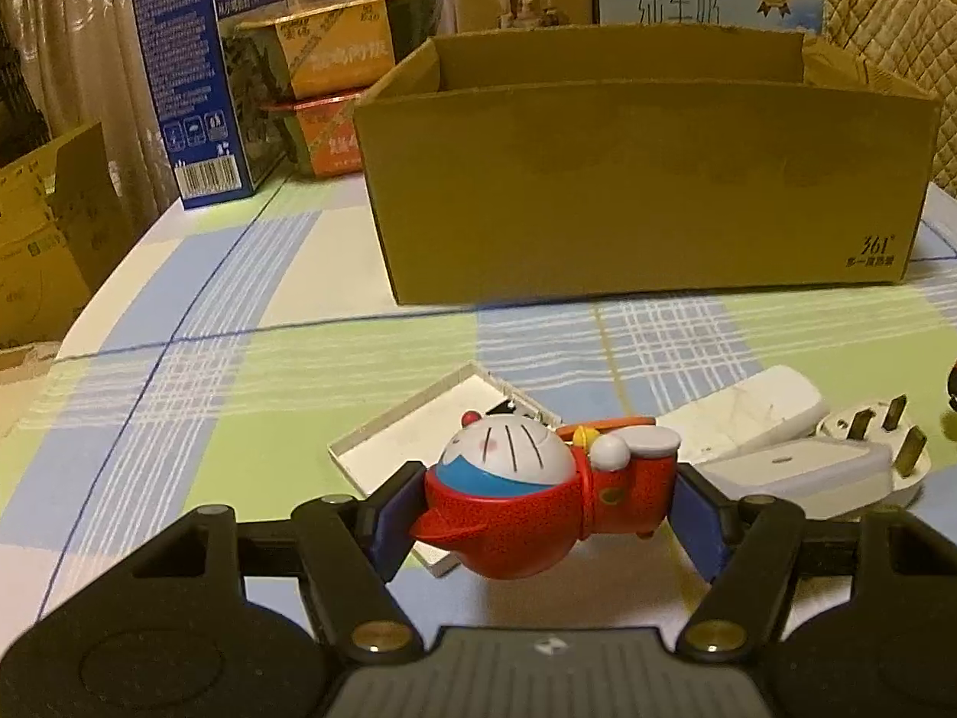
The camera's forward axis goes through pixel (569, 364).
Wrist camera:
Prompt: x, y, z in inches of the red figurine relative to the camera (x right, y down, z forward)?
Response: (-0.3, 1.5, 5.0)

